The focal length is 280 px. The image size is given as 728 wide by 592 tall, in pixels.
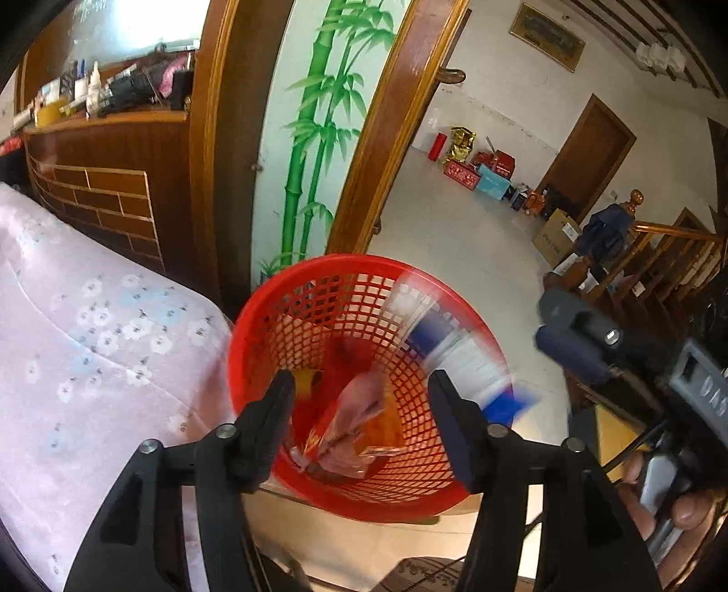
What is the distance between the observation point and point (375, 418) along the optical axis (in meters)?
0.269

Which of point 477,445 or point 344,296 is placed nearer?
point 477,445

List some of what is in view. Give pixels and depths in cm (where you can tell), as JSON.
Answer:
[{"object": "red mesh basket", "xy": [282, 319]}, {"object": "pink flowered cloth", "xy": [82, 346]}, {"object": "bamboo panel", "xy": [319, 128], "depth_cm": 39.0}]

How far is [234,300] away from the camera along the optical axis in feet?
2.114

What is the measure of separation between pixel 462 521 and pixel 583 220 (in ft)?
14.779

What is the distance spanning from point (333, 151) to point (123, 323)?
0.396m

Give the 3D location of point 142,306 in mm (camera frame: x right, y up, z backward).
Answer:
(-181, -3, -178)

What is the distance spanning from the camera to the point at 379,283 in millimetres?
258

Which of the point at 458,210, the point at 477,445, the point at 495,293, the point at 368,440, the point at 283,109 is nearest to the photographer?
the point at 477,445

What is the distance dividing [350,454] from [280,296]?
0.175 meters

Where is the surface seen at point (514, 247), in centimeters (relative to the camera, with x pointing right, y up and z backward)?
(152.6, 55.6, -248.5)

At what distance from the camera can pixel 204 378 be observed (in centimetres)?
17.5

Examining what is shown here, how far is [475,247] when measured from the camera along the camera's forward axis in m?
2.180

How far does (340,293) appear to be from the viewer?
0.832 ft

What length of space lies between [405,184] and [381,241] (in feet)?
3.656

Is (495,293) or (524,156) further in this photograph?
(524,156)

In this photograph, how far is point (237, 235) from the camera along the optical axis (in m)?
0.524

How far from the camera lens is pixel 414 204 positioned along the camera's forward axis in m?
2.312
